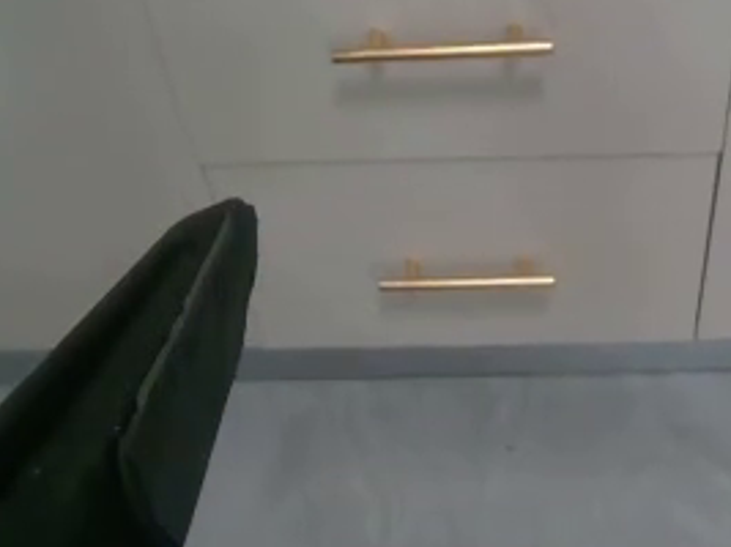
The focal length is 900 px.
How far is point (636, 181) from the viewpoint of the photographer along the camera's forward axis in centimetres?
73.4

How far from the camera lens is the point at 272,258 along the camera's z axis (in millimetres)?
858

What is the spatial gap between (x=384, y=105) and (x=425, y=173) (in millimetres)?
76

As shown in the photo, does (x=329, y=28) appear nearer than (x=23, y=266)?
Yes

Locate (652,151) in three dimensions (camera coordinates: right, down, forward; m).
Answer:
(0.238, -0.102, 0.710)

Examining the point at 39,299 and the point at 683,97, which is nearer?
the point at 683,97

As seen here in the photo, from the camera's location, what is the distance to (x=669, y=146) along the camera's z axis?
70.3cm

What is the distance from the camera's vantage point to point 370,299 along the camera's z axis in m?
0.89

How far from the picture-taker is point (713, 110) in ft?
2.21

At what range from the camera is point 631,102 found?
67.7 centimetres

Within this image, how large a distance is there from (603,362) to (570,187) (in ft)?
0.92

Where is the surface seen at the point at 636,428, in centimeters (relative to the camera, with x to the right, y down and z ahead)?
(27.7, 15.9, 88.5)

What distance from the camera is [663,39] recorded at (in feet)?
2.08

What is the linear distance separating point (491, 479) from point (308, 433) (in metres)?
0.21

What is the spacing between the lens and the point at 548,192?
29.74 inches

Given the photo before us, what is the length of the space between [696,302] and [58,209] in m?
0.60

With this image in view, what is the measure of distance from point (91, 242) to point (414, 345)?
1.054ft

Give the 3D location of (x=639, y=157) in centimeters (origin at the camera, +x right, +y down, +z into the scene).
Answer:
(22.7, -9.7, 71.4)

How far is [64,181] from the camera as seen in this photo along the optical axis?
824mm

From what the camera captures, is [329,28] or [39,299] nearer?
[329,28]

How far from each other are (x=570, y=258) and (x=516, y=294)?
0.07 m
